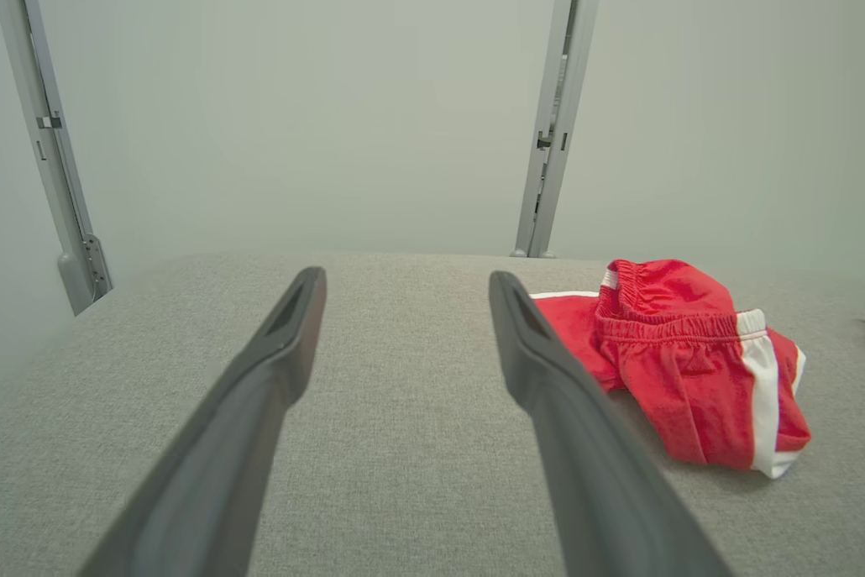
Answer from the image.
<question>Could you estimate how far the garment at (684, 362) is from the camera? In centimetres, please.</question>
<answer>Maybe 26.1 cm.</answer>
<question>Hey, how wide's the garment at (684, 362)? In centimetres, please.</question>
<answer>8.8 cm or so.</answer>
